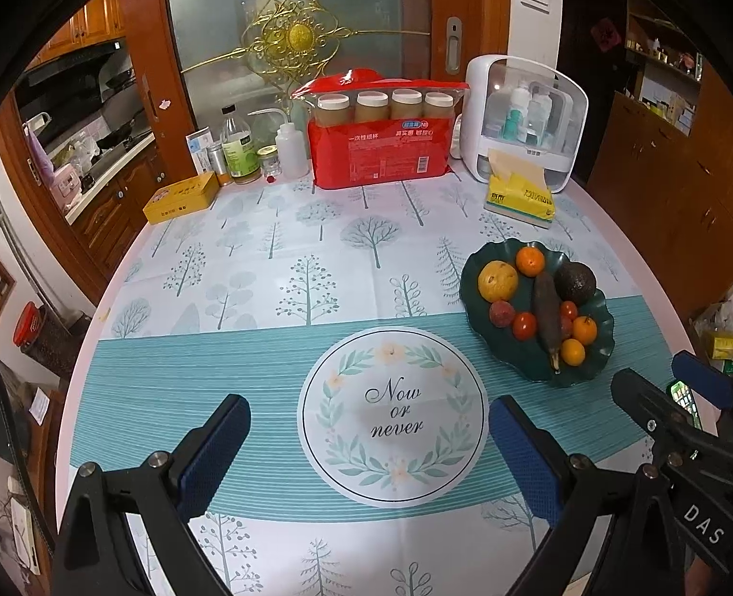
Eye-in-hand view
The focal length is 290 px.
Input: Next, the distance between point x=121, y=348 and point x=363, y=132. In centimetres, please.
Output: 53.9 centimetres
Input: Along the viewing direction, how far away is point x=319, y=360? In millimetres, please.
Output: 324 millimetres
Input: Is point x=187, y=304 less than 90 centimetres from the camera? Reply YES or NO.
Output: YES
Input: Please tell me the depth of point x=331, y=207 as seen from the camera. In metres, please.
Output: 0.515 metres
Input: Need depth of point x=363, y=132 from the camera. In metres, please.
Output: 0.456 metres
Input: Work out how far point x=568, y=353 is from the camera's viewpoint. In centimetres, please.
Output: 28.3 centimetres
